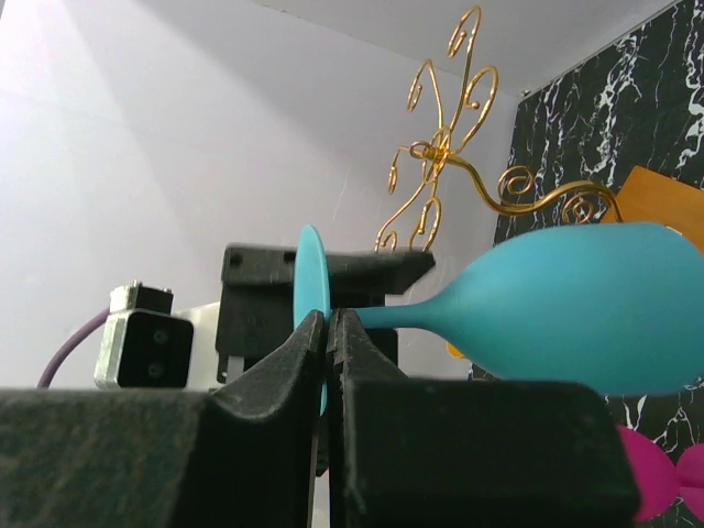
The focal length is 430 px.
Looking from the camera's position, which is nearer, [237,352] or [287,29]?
[237,352]

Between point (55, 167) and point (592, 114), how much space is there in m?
0.884

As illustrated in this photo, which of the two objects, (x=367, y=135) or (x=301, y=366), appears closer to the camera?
(x=301, y=366)

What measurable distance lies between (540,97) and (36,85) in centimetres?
90.1

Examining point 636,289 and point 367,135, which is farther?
point 367,135

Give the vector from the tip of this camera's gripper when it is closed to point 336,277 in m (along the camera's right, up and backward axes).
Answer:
(0.000, 0.012, -0.062)

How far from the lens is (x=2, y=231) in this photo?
699 millimetres

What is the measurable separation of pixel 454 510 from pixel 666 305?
0.557 feet

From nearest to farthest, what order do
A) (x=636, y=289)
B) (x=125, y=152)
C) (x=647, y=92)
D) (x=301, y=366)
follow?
(x=301, y=366)
(x=636, y=289)
(x=647, y=92)
(x=125, y=152)

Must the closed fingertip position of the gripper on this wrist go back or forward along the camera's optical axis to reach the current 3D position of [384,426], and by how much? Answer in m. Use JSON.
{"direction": "back", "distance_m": 0.116}

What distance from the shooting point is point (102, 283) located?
0.734 metres

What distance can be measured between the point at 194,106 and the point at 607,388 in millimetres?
792

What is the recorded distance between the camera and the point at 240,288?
0.239m

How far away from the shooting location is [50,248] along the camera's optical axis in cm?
71.5

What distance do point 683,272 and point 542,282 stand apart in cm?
5.1

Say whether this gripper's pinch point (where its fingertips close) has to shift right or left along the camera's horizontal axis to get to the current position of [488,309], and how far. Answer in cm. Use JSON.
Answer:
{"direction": "right", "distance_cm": 6.3}

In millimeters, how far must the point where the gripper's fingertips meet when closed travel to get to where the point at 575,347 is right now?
95

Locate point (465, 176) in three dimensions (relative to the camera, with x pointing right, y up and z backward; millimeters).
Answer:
(235, 190, -899)

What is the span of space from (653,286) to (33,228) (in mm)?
848

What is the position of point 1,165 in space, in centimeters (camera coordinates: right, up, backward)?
(-57.5, 16.8, -70.1)

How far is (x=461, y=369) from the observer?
87.7 cm

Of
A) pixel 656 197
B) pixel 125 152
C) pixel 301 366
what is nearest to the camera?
pixel 301 366

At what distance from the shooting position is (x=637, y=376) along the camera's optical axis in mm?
165

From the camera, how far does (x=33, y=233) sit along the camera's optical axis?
2.329ft

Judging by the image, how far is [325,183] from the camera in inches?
32.57

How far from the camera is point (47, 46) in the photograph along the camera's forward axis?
719 mm

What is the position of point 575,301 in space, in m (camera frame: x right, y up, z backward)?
(0.085, -0.013, -0.164)
